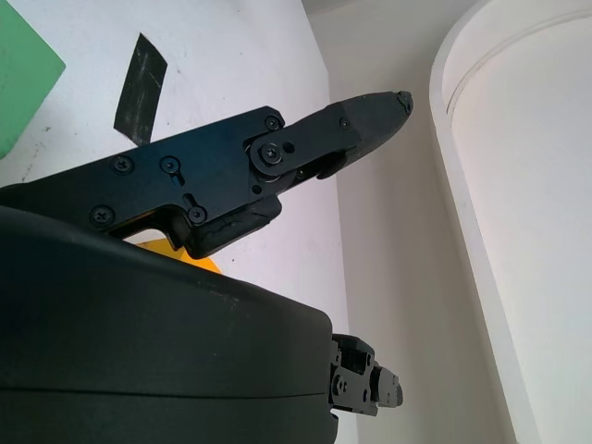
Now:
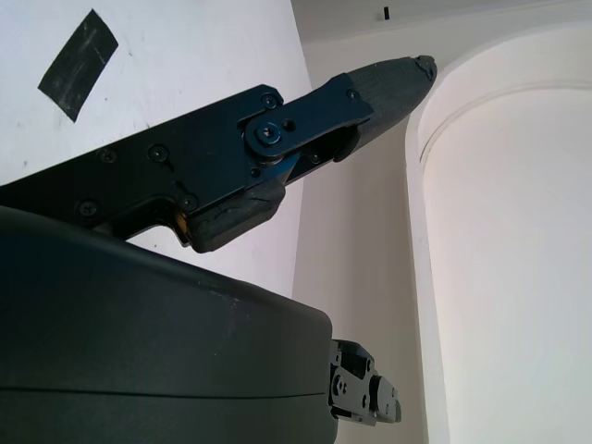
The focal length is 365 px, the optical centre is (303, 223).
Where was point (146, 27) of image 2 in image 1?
[186, 39]
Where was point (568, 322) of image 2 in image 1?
out of view
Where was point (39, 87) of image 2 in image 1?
[114, 126]
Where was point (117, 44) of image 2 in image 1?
[166, 64]
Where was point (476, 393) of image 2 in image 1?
[558, 353]
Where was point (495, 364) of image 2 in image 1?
[573, 322]
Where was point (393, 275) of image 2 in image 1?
[449, 245]
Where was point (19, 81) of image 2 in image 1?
[98, 125]
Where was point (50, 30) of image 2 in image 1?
[112, 65]
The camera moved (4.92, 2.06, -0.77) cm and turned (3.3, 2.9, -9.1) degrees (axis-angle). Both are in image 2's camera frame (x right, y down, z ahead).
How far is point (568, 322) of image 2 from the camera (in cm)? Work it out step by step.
In image 1: out of view, so can't triangulate
Estimated depth ≈ 52.8 cm
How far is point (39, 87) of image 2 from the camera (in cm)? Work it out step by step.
In image 1: (114, 126)
Lens distortion: small
Without the rotation = (114, 126) rotated by (-3.3, -2.9, 9.1) degrees = (110, 116)
Disparity in x = 110 − 39 = 71 px
Pixels from centre = 110 − 303 = -193 px
Depth = (focal length × move right − pixels from centre × move ahead) ÷ disparity = (365 × 4.92 − (-193) × (-0.77)) ÷ 71 = (1795.8 − 148.61) ÷ 71 = 1647.19 ÷ 71 = 23.2 cm
